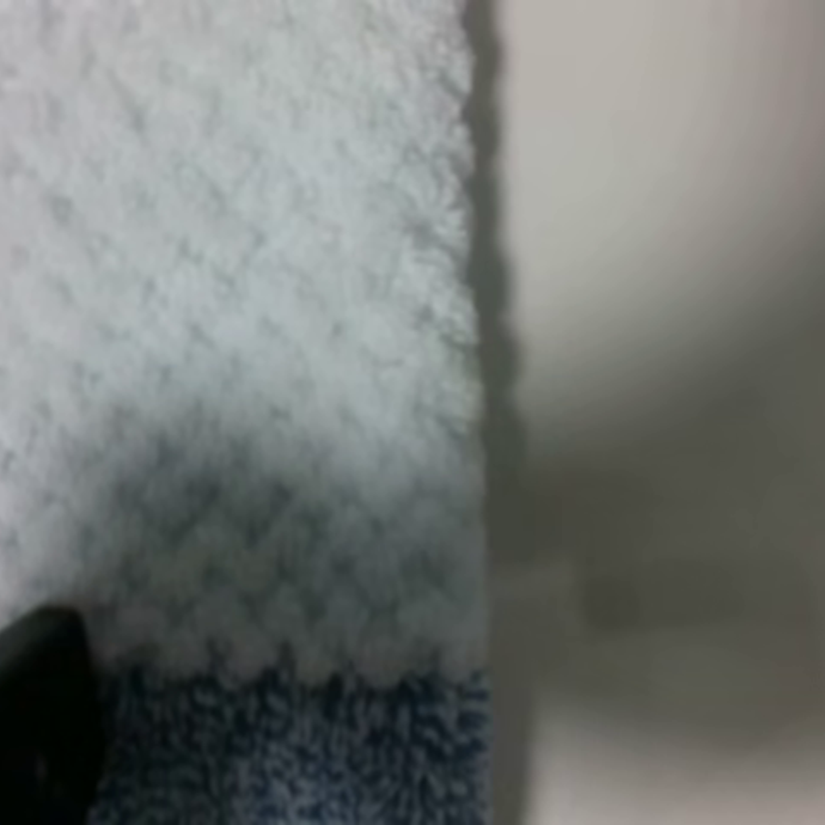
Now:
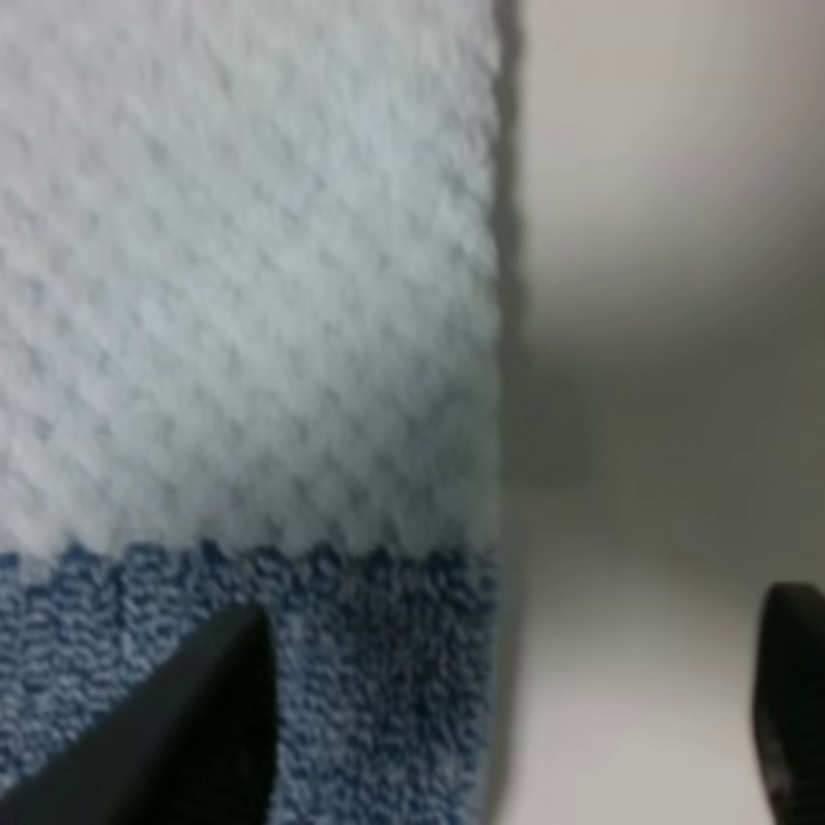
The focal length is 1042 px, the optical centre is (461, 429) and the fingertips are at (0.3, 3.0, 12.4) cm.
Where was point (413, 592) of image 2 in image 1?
[380, 731]
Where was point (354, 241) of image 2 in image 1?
[301, 306]
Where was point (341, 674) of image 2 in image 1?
out of view
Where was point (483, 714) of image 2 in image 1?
out of view
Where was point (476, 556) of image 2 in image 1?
[456, 685]
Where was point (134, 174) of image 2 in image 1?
[32, 235]
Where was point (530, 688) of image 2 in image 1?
out of view
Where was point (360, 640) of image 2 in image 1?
[318, 789]
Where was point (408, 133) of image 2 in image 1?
[360, 173]
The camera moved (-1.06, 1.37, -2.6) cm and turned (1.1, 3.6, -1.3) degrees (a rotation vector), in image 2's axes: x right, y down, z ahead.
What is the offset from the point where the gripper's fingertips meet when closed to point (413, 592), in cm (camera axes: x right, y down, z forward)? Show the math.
Same point in image 1: (380, 731)
Lens distortion: small
Without the rotation = (380, 731) rotated by (-1.1, -3.6, 1.3) degrees = (306, 752)
Disparity in y = 752 - 592 = 160 px
Pixels from centre = 752 - 429 = 323 px
Depth = (focal length * move down - pixels from centre * move ahead) / disparity = (1042 * 1.37 - 323 * (-2.6)) / 160 = (1427.54 - (-839.8)) / 160 = 2267.34 / 160 = 14.2 cm
Right of the camera = (x - centre x) * depth / focal length = (413 - 461) * 14.2 / 1042 = -0.7 cm
Down from the camera = (y - centre y) * depth / focal length = (592 - 429) * 14.2 / 1042 = 2.2 cm
Offset = (right, down, depth) - fingertips = (-0.7, 2.2, 14.2) - (0.3, 3.0, 12.4) = (-1.0, -0.8, 1.8) cm
Between the fingers? no
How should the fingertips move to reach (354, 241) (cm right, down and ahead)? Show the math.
Same point in image 1: (301, 306)
Lens distortion: small
Without the rotation = (301, 306) rotated by (-1.1, -3.6, 1.3) degrees = (236, 321)
Disparity in x = 236 - 354 = -118 px
Pixels from centre = 236 - 461 = -225 px
Depth = (focal length * move right - pixels from centre * move ahead) / disparity = (1042 * (-1.06) - (-225) * (-2.6)) / (-118) = (-1104.52 - 585) / (-118) = -1689.52 / (-118) = 14.3 cm
Right of the camera = (x - centre x) * depth / focal length = (354 - 461) * 14.3 / 1042 = -1.5 cm
Down from the camera = (y - centre y) * depth / focal length = (241 - 429) * 14.3 / 1042 = -2.6 cm
Offset = (right, down, depth) - fingertips = (-1.5, -2.6, 14.3) - (0.3, 3.0, 12.4) = (-1.8, -5.6, 1.9) cm
Between the fingers? no
